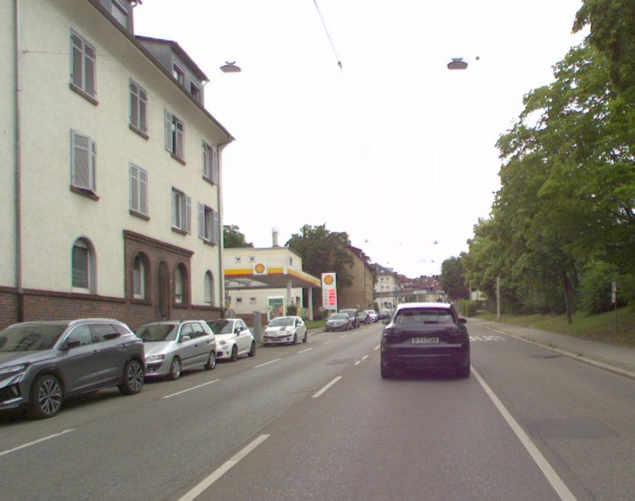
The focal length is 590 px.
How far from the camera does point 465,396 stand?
9609mm

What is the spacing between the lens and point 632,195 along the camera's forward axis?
17543 mm

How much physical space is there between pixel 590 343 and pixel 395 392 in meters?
11.9

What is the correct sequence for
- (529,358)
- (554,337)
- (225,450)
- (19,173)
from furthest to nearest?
1. (554,337)
2. (19,173)
3. (529,358)
4. (225,450)

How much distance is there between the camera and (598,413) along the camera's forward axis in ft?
25.0

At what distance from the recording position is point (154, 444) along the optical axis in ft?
24.1

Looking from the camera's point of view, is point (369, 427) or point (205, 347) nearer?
point (369, 427)

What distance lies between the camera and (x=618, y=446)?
578 centimetres

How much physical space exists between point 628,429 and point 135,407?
8171mm

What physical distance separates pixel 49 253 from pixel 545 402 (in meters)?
14.7

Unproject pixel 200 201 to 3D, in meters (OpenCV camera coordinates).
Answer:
(-5.23, -2.19, 29.67)

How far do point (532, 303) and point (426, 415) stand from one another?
148 feet

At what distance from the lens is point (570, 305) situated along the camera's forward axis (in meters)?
35.9

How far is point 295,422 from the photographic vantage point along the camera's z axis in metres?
7.98

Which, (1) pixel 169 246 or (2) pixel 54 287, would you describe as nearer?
(2) pixel 54 287

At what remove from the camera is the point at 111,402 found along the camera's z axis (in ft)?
39.3

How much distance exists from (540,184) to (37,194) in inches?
626

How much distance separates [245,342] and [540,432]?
16.2m

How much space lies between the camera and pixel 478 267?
57451 millimetres

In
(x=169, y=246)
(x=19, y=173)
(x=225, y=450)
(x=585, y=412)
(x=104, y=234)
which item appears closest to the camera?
(x=225, y=450)

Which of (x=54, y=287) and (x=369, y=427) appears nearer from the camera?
(x=369, y=427)

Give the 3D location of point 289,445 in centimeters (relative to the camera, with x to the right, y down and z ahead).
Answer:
(-28, 217, 662)

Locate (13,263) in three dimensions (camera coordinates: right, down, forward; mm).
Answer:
(-7535, 412, 16757)
